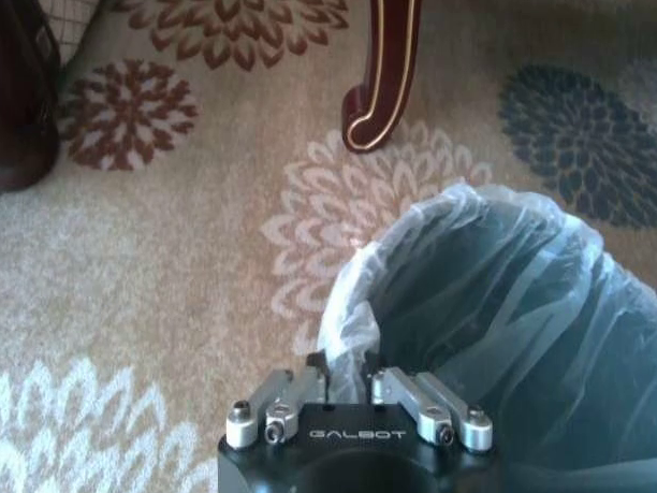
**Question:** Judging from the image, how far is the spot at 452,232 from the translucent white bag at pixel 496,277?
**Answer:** 1.9 in

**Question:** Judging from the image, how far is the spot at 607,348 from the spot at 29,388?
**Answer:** 23.7 in

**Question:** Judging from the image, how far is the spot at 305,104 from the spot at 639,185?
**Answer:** 27.7 in

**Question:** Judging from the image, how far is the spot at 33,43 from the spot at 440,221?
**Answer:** 24.8 in

